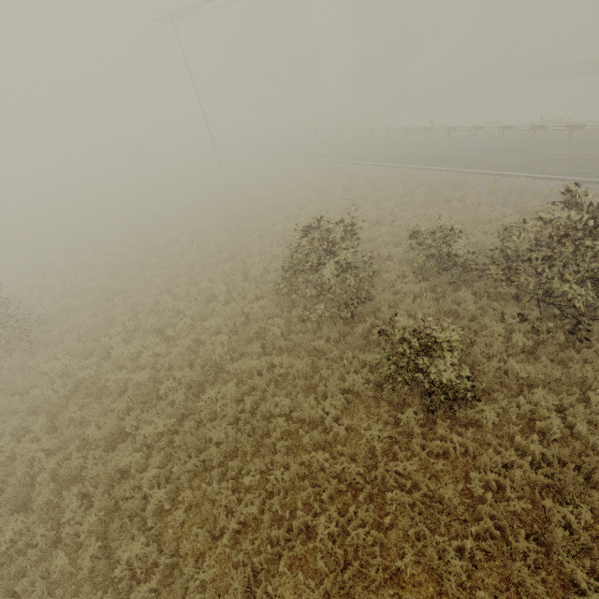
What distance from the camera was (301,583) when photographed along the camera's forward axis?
17.0ft

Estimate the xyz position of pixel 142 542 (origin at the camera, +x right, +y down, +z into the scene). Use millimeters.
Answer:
(-3104, 4809, 5930)

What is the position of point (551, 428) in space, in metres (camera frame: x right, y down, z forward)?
(5.30, 2.70, 6.29)

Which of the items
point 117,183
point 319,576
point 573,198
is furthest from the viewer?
point 117,183

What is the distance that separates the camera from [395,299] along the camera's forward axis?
10305 millimetres

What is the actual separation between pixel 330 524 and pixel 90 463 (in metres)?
6.13

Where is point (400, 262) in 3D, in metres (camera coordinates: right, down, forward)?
(4.18, -1.54, 12.44)

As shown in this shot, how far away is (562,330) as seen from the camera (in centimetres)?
775

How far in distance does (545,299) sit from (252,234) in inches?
513

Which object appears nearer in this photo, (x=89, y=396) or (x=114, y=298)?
(x=89, y=396)

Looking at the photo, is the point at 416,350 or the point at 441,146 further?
the point at 441,146

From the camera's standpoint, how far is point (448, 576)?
4.80 metres

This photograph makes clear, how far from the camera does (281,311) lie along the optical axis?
37.2 feet

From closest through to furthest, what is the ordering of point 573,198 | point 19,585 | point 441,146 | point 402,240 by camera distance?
1. point 19,585
2. point 573,198
3. point 402,240
4. point 441,146

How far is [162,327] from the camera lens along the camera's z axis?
1125cm

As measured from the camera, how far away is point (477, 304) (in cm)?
934

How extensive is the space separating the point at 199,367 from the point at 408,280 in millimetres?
8014

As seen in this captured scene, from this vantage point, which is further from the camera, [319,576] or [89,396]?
[89,396]

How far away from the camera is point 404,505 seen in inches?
230
